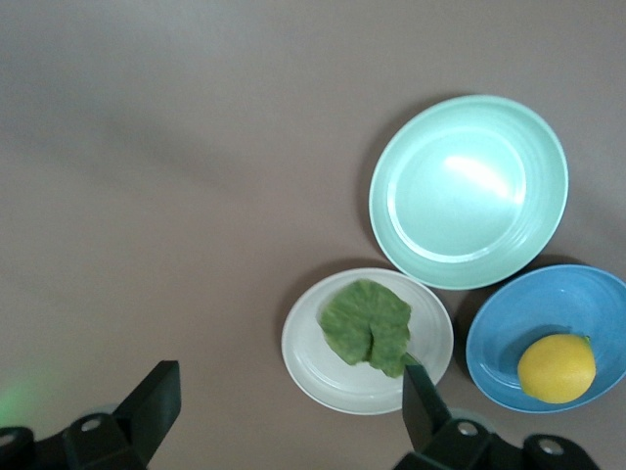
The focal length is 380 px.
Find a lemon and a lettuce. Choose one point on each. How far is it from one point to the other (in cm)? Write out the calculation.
Lemon: at (556, 368), depth ≈ 41.8 cm
Lettuce: at (368, 324), depth ≈ 43.7 cm
Gap in the image plane ≈ 21.2 cm
Depth gap = 43.7 − 41.8 = 1.9 cm
Total distance = √(gap in the image plane² + depth gap²) = √(21.2² + 1.9²) = 21.3 cm
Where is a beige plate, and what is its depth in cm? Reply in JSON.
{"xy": [313, 362], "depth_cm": 46.4}
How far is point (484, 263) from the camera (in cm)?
41.7
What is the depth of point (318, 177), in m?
0.405
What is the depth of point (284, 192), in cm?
41.0
